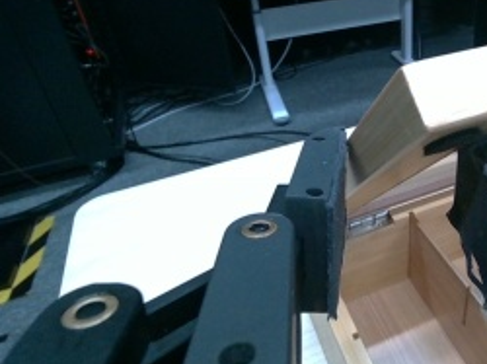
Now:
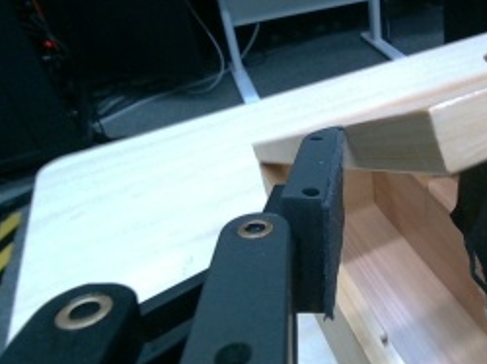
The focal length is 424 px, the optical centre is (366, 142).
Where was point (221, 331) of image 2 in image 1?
on the gripper
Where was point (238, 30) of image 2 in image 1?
[271, 44]
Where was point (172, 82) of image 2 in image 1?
[204, 93]
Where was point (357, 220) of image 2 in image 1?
[390, 295]
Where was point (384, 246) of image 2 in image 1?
[418, 328]
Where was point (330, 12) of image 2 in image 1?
[361, 29]
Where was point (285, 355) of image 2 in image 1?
on the gripper
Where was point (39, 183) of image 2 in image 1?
[76, 224]
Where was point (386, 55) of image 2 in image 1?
hidden
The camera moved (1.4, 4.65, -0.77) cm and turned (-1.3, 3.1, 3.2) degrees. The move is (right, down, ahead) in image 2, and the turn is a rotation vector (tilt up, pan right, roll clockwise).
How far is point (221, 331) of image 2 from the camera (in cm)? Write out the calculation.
Same point in image 1: it moves with the camera, so can't triangulate
Depth by eye ~ 5.0 cm
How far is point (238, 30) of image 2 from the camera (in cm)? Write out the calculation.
Same point in image 1: (271, 44)
Lens distortion: small
Corrected for the turn = (271, 44) rotated by (1.3, -3.1, -3.2) degrees = (240, 39)
Parallax in y = 39 - 30 = 9 px, too small to triangulate
Depth by eye ~ 208.6 cm
